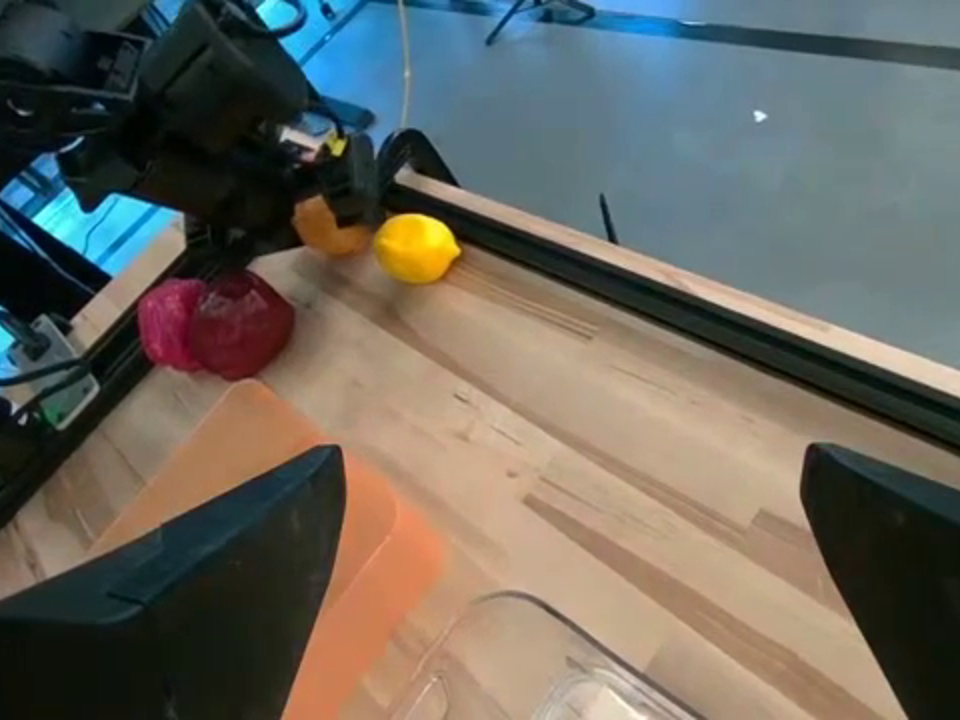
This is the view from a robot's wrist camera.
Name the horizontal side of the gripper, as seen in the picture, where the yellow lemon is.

left

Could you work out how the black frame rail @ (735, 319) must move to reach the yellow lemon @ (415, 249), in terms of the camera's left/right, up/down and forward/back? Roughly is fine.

left by 21 cm; up by 6 cm; forward by 11 cm

